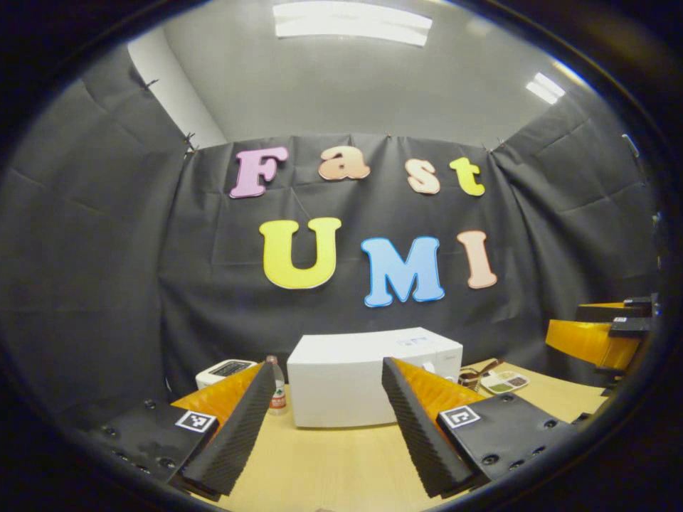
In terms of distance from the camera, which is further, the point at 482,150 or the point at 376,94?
the point at 376,94

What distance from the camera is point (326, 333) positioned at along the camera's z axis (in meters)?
0.867

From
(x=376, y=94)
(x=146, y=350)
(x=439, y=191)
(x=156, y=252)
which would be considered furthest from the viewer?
(x=376, y=94)

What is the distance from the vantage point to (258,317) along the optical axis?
0.849 m

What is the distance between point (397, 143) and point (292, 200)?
0.746 m

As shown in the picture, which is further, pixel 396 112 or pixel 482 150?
pixel 396 112

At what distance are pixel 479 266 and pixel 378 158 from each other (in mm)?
818

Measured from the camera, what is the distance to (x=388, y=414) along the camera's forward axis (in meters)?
0.446

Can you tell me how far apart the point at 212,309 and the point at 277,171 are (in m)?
0.828

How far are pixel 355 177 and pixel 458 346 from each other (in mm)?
941

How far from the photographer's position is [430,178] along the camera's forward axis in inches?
43.67

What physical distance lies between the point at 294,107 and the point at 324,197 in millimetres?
1763

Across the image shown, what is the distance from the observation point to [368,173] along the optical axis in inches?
42.47

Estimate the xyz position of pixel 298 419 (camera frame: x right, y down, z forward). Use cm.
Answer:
(-10.2, 48.1, 43.8)

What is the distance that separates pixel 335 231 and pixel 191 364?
96.1cm

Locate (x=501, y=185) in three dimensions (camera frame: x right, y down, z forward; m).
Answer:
(1.027, -0.506, 1.125)

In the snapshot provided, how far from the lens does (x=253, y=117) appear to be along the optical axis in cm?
200.2

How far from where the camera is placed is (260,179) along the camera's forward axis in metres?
1.064

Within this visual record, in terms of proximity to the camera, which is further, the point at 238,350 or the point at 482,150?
the point at 482,150

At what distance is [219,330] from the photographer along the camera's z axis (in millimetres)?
801

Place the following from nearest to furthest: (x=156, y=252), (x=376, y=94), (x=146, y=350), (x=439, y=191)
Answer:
1. (x=146, y=350)
2. (x=156, y=252)
3. (x=439, y=191)
4. (x=376, y=94)

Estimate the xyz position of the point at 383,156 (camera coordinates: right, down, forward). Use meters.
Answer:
(0.235, -0.614, 1.122)

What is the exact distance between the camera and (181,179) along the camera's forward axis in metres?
0.979
